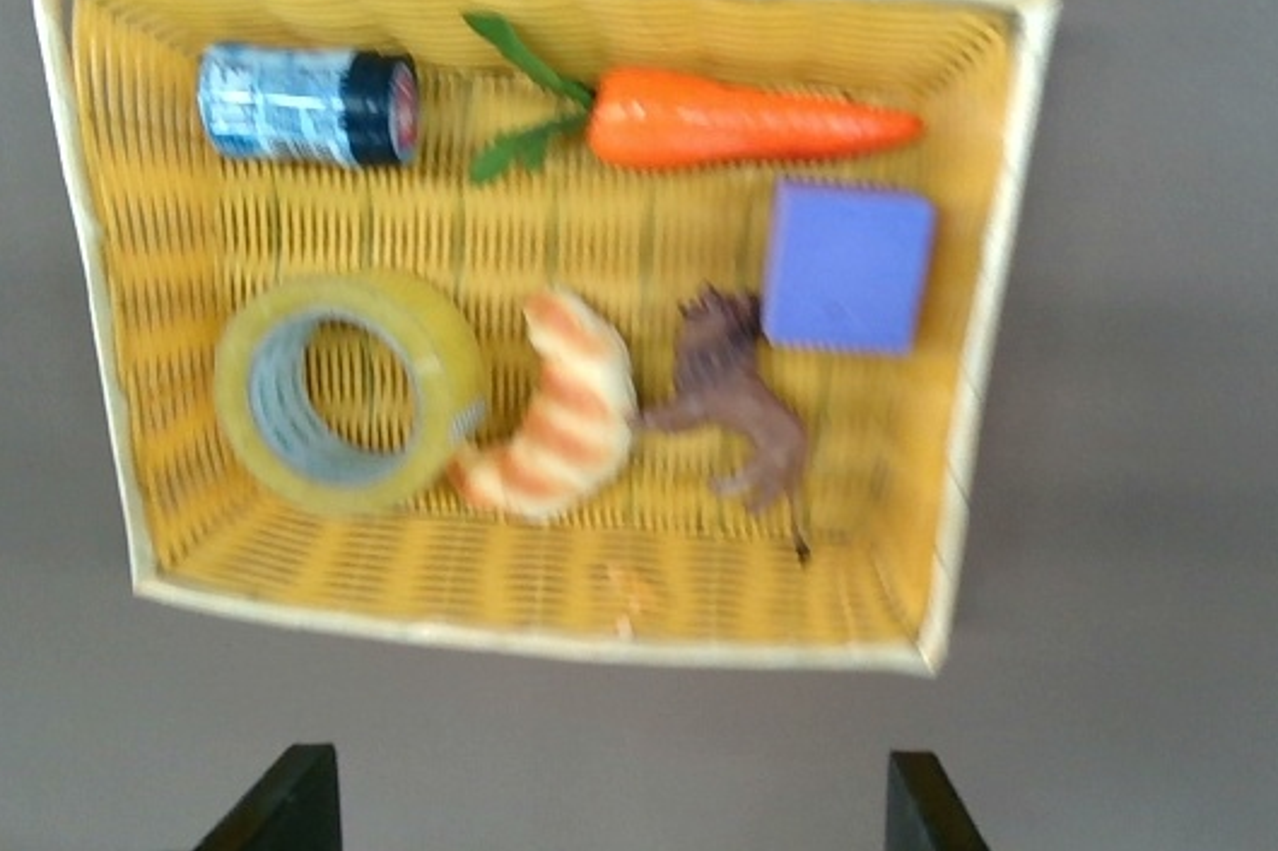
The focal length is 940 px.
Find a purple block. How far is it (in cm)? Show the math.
Location: (852, 249)
Endpoints: (839, 349), (857, 189)
Size in pixels = sqrt((857 - 839)^2 + (349 - 189)^2) = 161 px
Real size ≈ 6.5 cm
Distance from the camera = focal length * real size / size in pixels = 940 * 6.5 / 161 = 38.0 cm
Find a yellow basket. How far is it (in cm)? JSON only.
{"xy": [659, 572], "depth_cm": 46.6}
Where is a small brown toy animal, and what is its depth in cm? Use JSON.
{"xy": [717, 382], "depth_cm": 42.6}
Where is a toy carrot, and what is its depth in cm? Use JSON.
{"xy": [647, 116], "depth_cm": 38.8}
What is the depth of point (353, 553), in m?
0.475
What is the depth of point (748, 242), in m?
0.437
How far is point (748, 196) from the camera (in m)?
0.431
